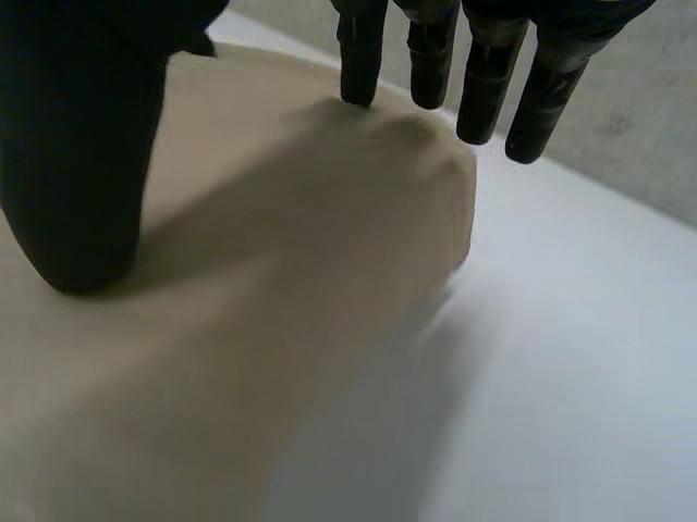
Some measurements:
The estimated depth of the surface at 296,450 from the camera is 289 mm.
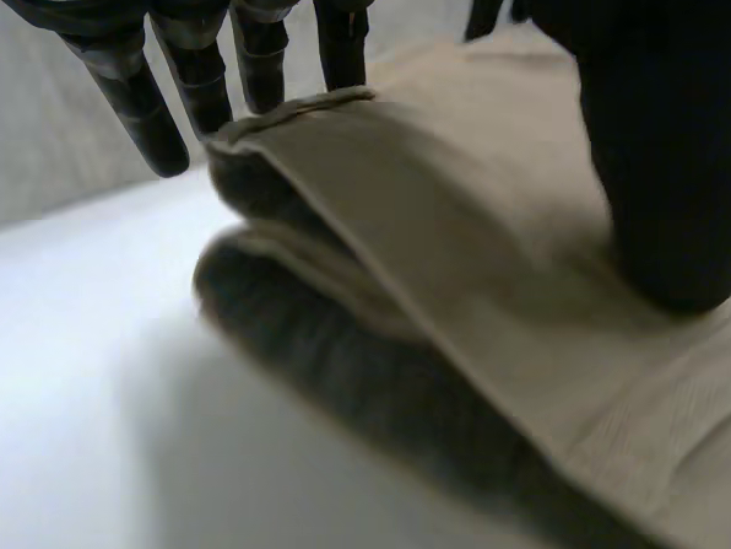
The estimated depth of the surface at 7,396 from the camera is 309 mm.
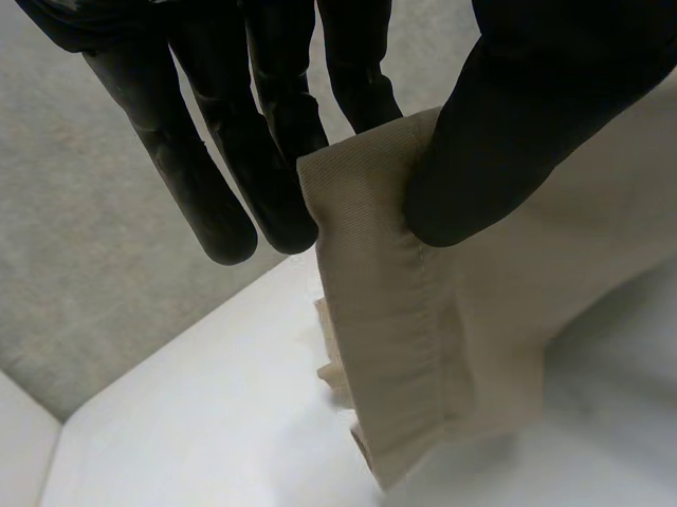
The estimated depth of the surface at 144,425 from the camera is 634 mm.
